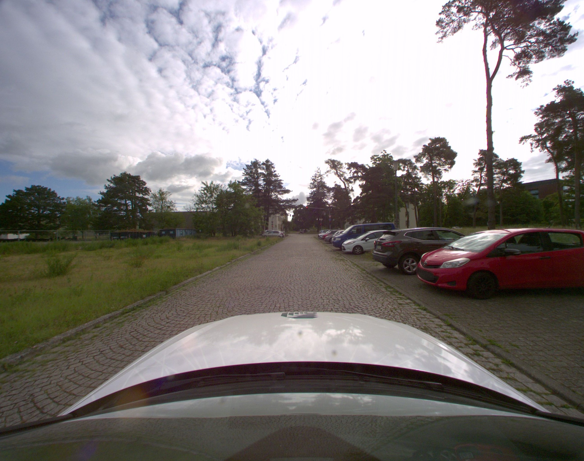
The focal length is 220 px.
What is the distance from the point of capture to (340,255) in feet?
45.6

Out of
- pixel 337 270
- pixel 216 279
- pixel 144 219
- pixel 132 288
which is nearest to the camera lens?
pixel 132 288

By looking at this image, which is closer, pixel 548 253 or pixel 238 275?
pixel 548 253

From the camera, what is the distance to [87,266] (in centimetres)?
1023

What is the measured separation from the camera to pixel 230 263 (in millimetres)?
10800

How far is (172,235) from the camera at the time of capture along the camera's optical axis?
31.4 meters

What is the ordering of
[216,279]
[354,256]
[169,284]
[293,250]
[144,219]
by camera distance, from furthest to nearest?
[144,219] → [293,250] → [354,256] → [216,279] → [169,284]

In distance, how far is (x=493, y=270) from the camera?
15.5 ft

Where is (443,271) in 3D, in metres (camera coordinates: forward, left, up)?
(5.03, -3.39, -0.95)

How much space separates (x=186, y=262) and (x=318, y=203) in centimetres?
7151

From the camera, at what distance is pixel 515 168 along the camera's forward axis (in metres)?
54.1

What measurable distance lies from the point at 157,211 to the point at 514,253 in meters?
78.5

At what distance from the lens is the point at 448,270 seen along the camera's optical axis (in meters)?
4.96

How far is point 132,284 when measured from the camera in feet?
19.6

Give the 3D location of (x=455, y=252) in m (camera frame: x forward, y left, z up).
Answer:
(5.25, -3.83, -0.56)

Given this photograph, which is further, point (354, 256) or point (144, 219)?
point (144, 219)

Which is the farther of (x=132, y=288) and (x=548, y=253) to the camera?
(x=132, y=288)

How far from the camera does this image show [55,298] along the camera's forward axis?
16.9ft

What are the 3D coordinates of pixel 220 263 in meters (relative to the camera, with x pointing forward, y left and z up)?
(10.14, 3.52, -1.58)

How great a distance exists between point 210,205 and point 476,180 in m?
68.9

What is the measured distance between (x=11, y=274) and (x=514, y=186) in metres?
74.5

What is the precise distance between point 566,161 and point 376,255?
158 feet

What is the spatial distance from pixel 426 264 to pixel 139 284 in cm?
756
